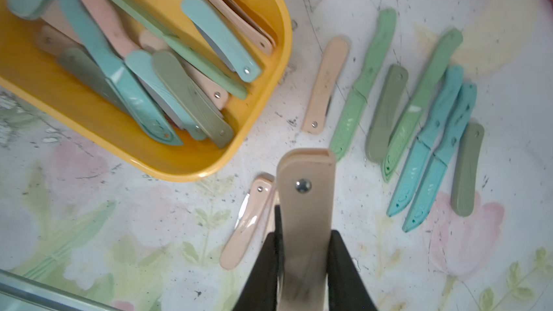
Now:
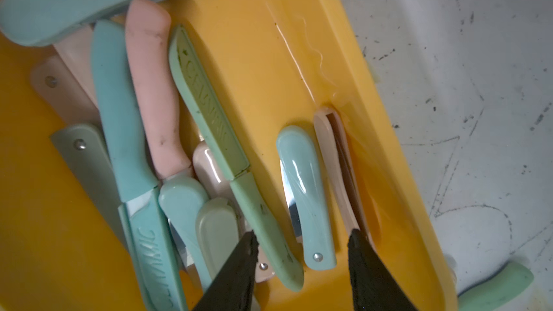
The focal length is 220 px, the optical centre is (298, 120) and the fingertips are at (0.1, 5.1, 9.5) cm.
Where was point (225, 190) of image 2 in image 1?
[164, 47]
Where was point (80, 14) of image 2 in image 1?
out of view
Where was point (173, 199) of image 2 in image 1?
[134, 60]
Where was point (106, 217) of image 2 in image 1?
[102, 94]
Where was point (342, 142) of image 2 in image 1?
out of view
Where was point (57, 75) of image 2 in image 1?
[50, 35]
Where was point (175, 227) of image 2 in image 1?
[143, 80]
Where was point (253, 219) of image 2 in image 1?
[186, 54]
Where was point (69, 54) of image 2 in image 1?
[51, 18]
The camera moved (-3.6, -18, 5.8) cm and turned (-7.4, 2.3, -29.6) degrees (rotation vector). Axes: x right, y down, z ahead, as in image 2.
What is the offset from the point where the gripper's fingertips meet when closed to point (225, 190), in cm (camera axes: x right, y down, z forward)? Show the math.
In image 1: (164, 47)
Lens distortion: small
Without the rotation = (164, 47) rotated by (7.4, -2.3, 29.6) degrees = (208, -53)
Parallax in y = -53 - 190 = -243 px
Pixels from centre = -53 - 120 = -173 px
Depth = (focal length * move down - pixels from centre * move ahead) / parallax = (220 * (-18) - (-173) * 5.8) / (-243) = (-3960 - (-1003.4)) / (-243) = -2956.6 / (-243) = 12.2 cm
Right of the camera ≈ -4.1 cm
Down from the camera ≈ 3.6 cm
Offset = (right, down, depth) - fingertips = (-4.1, 3.6, 12.2) - (0.1, 5.1, 9.5) = (-4.2, -1.5, 2.7) cm
Would the fingertips close on that exact spot? no
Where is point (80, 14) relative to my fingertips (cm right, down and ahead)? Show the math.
In image 1: out of view, so can't triangulate
Estimated depth ≈ 10.4 cm
Right of the camera ≈ -10.4 cm
Down from the camera ≈ -4.7 cm
Offset = (right, down, depth) - fingertips = (-10.4, -4.7, 10.4) - (0.1, 5.1, 9.5) = (-10.5, -9.8, 0.9) cm
Would the fingertips close on that exact spot? no
